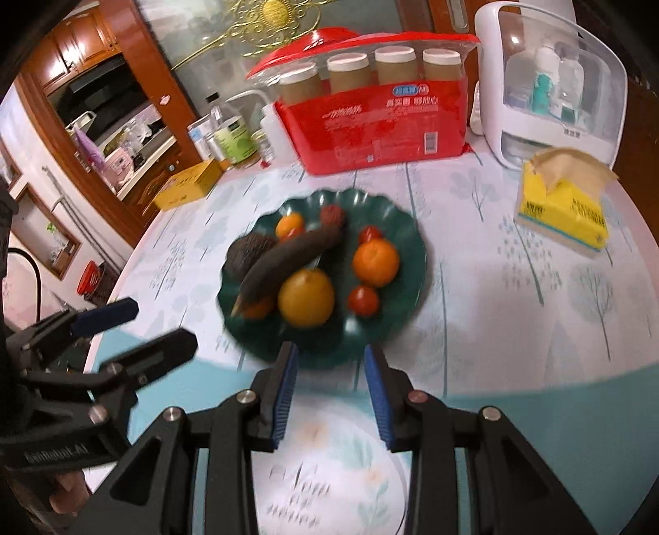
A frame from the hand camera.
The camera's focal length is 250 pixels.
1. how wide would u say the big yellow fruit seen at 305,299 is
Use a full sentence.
The estimated width of the big yellow fruit seen at 305,299 is 52 millimetres.
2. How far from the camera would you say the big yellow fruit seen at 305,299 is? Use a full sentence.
The distance between the lens and the big yellow fruit seen at 305,299 is 222 millimetres.
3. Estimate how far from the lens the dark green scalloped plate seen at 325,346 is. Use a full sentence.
The dark green scalloped plate seen at 325,346 is at a depth of 230 millimetres.
